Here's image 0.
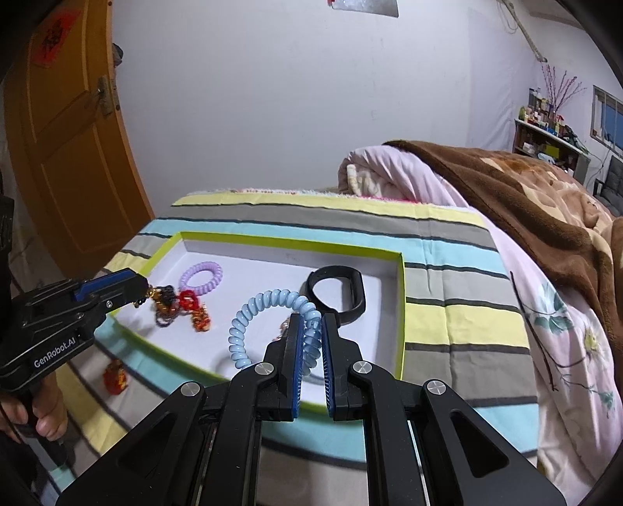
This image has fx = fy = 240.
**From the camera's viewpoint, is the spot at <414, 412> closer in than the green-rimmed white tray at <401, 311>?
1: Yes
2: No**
1: Yes

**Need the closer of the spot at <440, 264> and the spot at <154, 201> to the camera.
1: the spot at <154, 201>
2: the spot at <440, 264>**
2: the spot at <440, 264>

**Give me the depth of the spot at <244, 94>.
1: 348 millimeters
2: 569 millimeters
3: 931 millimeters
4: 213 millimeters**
3: 931 millimeters

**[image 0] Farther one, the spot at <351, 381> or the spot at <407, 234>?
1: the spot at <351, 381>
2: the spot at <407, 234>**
2: the spot at <407, 234>

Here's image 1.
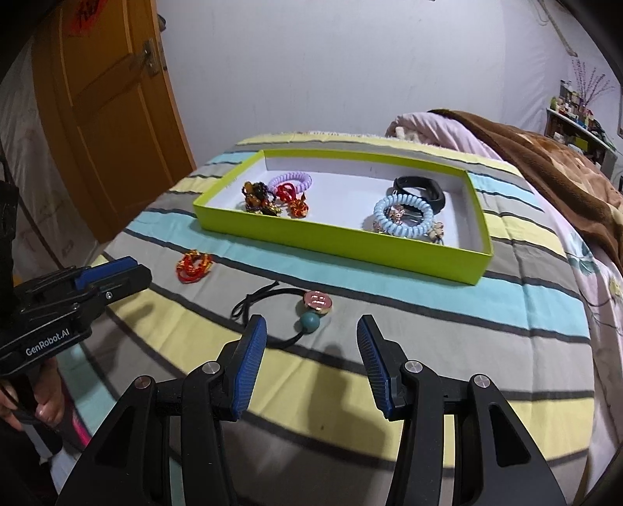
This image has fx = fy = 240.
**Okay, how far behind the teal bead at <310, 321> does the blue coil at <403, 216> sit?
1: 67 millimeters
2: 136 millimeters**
1: 67 millimeters

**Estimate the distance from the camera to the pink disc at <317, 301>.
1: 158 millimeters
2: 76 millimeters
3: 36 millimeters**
1: 158 millimeters

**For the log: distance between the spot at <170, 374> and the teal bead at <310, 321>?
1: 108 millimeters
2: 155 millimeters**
1: 108 millimeters

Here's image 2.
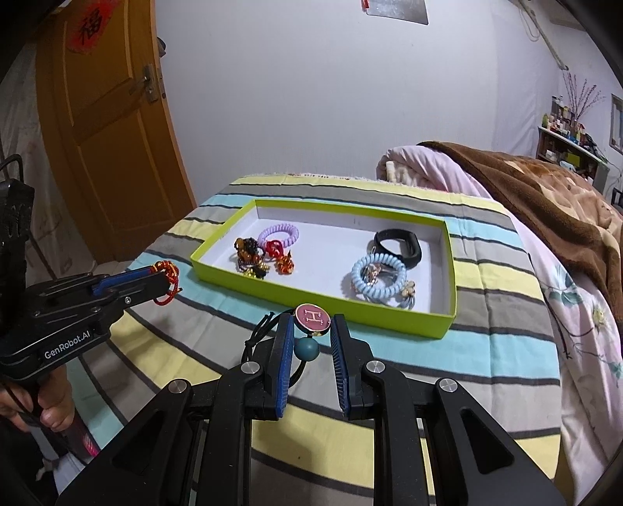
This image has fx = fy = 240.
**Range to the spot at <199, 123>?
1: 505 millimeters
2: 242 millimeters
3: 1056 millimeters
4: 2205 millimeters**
3: 1056 millimeters

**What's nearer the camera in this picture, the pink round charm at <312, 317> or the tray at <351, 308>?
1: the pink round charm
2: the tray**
1: the pink round charm

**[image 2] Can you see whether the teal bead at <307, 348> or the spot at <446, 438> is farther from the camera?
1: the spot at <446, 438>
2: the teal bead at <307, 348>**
2: the teal bead at <307, 348>

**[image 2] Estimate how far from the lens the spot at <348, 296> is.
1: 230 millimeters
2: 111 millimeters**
1: 230 millimeters

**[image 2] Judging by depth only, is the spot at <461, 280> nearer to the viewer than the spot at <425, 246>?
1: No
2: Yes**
2: Yes

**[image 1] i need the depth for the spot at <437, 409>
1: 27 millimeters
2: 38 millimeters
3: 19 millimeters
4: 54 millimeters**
4: 54 millimeters

